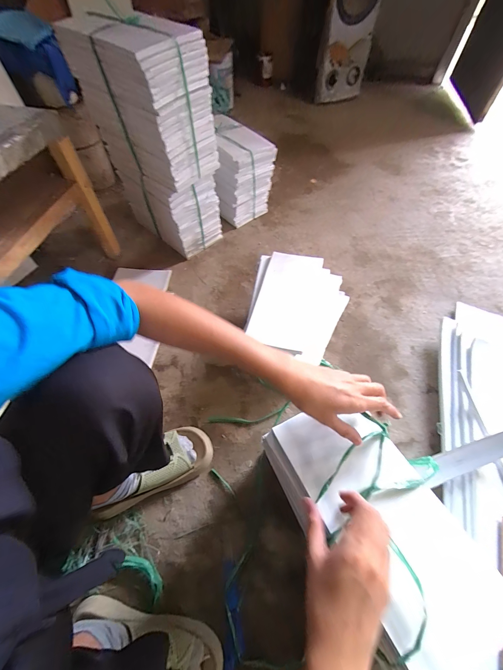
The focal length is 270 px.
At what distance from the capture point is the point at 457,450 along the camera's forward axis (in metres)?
0.51

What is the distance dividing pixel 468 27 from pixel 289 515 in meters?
2.74

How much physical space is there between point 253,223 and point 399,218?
1.843ft

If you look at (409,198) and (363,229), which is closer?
(363,229)

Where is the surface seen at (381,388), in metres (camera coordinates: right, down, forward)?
(0.162, 0.067, 0.333)

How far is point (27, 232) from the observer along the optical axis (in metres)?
0.54

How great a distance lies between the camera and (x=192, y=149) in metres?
0.63

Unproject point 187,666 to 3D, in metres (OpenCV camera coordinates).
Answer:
(-0.092, 0.473, 0.382)

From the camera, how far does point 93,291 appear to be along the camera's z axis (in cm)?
25.4

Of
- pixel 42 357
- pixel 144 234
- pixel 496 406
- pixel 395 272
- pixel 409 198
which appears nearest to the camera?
pixel 42 357

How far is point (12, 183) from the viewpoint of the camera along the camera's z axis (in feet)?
1.76

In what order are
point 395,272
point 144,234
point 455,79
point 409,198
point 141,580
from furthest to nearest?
point 455,79, point 409,198, point 144,234, point 395,272, point 141,580

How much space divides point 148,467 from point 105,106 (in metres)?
0.81

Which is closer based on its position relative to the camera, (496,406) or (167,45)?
(167,45)

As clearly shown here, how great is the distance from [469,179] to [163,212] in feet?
4.25

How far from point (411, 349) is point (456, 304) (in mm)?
225

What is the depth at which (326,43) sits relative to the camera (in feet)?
4.64

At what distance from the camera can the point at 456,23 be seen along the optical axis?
63.18 inches

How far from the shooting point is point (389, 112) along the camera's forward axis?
4.936 ft

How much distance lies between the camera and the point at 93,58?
0.55 metres

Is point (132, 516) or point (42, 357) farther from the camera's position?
point (132, 516)

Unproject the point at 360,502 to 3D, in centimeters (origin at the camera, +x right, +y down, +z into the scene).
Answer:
(10.8, 16.6, 26.5)

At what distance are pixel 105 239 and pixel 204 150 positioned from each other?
0.42 m
